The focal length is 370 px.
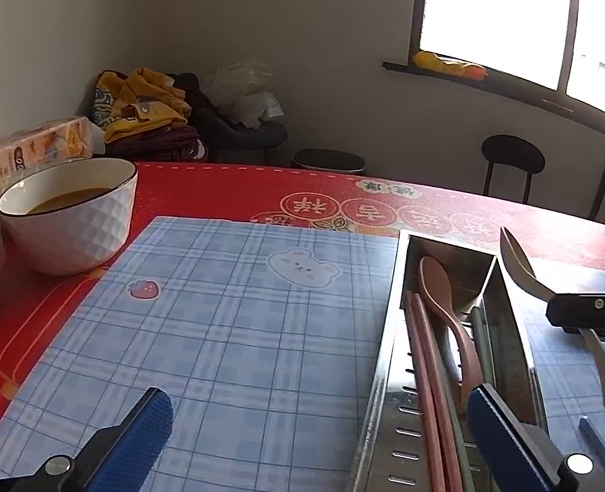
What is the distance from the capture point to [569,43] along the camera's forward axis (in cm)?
105.8

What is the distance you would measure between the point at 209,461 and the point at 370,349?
0.131m

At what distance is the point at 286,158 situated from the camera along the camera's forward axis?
1.261 m

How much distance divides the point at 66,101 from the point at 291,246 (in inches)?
28.74

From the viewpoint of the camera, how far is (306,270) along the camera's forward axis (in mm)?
321

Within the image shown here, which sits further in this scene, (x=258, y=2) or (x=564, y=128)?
(x=564, y=128)

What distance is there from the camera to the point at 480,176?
4.080ft

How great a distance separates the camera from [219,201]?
1.472 feet

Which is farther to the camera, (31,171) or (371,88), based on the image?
(371,88)

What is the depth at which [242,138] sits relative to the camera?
962 mm

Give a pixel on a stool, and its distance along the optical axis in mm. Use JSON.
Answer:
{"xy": [515, 151], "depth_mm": 1107}

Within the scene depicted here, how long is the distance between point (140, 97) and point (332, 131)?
655 millimetres

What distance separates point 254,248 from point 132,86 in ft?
2.408

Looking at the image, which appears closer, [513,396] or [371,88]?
[513,396]

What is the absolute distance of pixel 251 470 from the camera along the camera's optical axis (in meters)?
0.156

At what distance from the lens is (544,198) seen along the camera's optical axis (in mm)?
1253

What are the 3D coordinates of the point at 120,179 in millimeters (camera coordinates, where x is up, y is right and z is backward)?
(73, -189, -344)

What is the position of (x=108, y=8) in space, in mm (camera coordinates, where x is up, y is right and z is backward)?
(658, -525, -732)
